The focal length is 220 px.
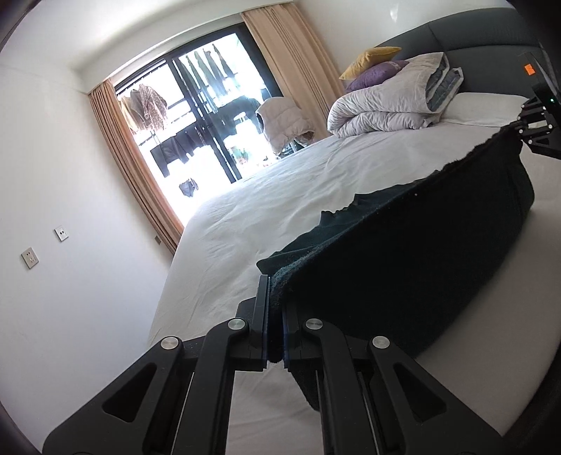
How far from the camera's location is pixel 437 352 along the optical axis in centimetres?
15.9

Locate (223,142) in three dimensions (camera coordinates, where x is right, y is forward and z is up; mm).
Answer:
(-656, 2444, 997)

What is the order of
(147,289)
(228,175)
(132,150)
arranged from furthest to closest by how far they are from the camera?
(228,175), (132,150), (147,289)

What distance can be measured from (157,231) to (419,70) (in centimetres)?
275.7

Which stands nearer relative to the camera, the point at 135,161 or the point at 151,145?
the point at 135,161

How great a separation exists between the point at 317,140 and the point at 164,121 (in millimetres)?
2162

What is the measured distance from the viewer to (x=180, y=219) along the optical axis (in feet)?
7.600

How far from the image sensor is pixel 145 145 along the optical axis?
2952 mm

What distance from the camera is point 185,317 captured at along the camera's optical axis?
0.421 m

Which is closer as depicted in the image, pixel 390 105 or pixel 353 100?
pixel 390 105

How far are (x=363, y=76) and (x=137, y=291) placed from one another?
2198mm

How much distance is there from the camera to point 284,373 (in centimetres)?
24.0

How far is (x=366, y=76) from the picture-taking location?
1046mm

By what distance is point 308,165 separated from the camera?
1.102m

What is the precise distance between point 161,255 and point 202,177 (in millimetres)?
1826

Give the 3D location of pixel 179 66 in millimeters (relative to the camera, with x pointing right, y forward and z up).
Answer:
(-1227, 1954, 1975)

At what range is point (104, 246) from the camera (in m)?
1.196

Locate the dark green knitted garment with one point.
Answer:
(403,266)
